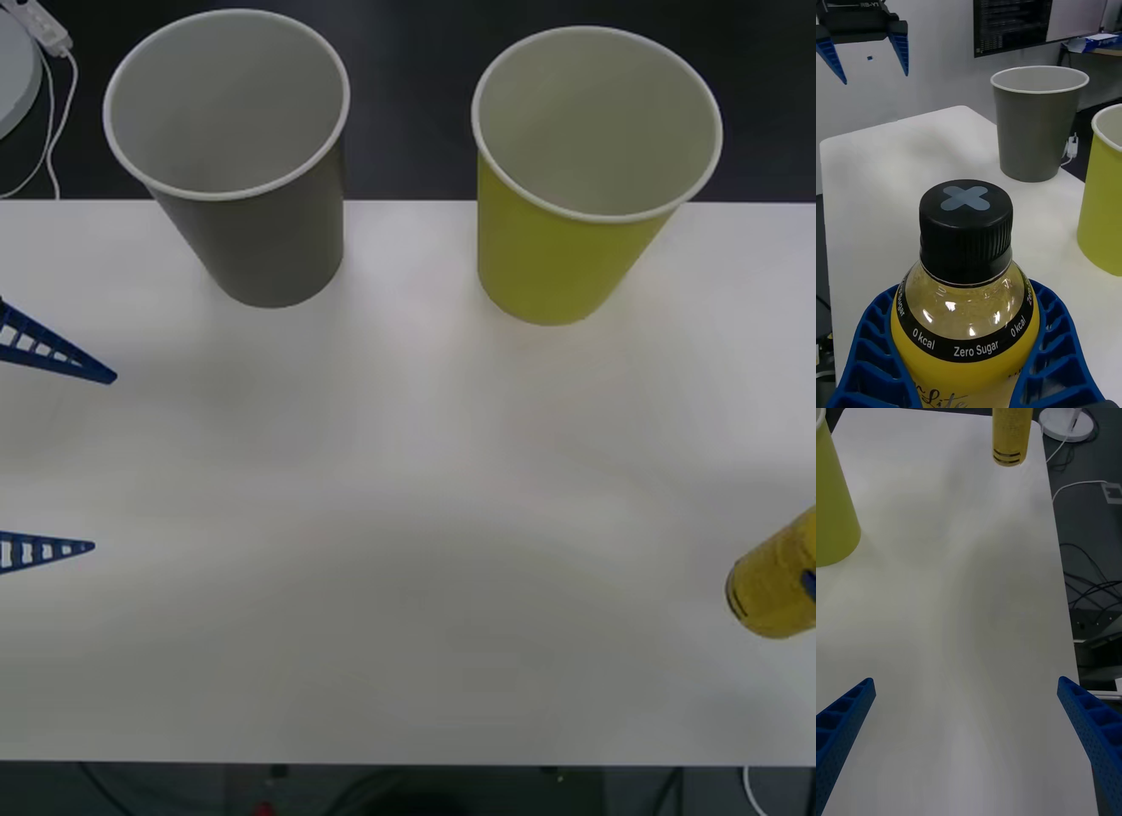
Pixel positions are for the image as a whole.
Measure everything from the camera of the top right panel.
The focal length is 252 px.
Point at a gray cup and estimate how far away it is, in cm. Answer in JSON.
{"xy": [1038, 121], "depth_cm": 51.3}
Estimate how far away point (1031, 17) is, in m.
1.56
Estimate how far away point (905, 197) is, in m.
0.62
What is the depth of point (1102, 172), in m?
0.34
